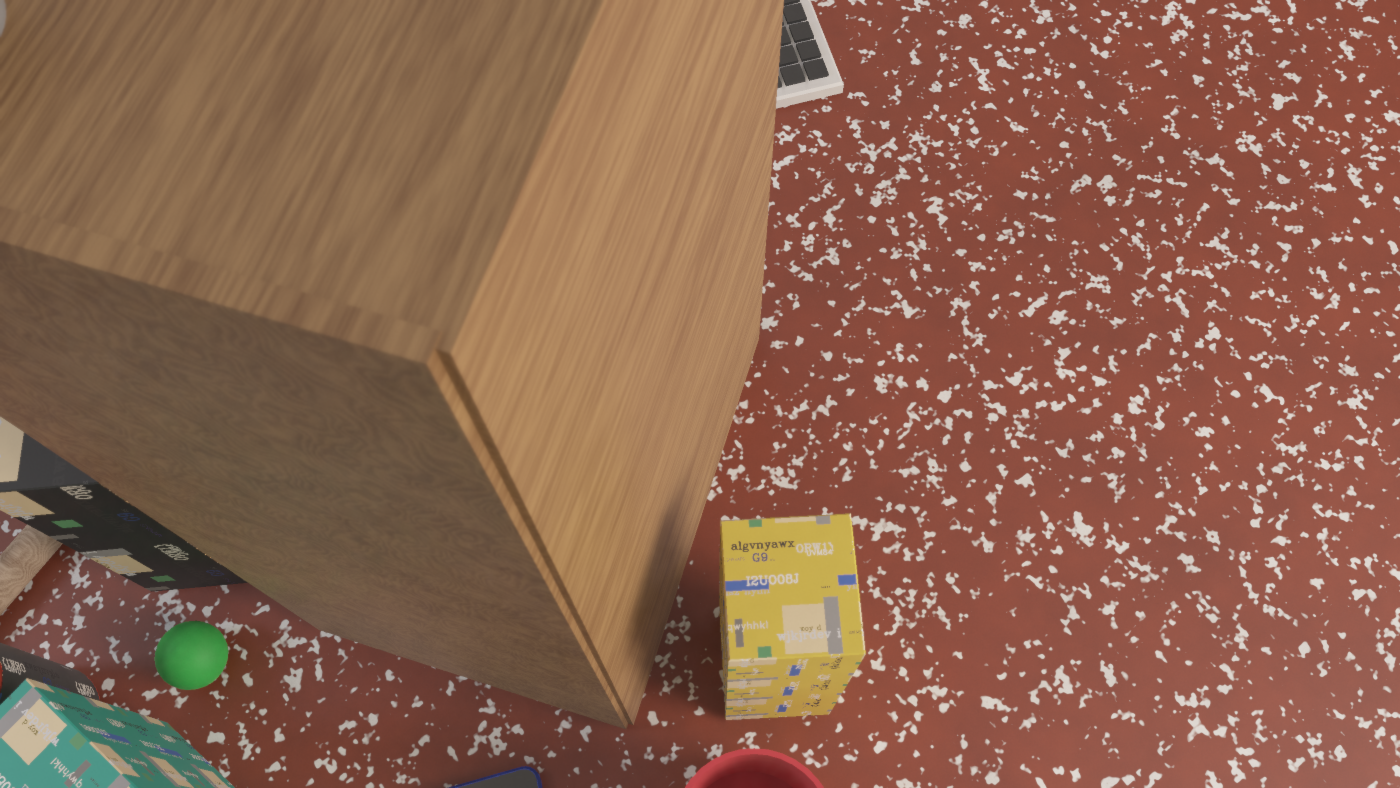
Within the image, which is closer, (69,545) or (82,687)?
(69,545)

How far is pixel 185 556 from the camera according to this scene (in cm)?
72.5

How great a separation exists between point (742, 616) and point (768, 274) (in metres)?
0.36

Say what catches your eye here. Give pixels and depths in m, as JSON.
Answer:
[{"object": "box", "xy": [788, 614], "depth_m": 0.574}]

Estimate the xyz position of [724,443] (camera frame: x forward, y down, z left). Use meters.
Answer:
(0.823, 0.034, -0.017)

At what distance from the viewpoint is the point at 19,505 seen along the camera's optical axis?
24.38 inches

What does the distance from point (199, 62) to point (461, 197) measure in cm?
7.2

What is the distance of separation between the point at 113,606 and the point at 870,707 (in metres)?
0.50

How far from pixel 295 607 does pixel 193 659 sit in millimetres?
89

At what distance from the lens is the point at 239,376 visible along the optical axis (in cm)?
28.7

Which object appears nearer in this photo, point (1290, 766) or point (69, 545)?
point (69, 545)

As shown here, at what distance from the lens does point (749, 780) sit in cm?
73.4

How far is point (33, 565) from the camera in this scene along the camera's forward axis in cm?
78.0

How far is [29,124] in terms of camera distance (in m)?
0.26

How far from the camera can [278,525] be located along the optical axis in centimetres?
46.1

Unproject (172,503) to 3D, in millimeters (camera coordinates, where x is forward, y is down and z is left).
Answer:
(492, 45, 218)

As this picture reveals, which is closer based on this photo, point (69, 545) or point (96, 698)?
point (69, 545)

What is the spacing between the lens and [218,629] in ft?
2.56
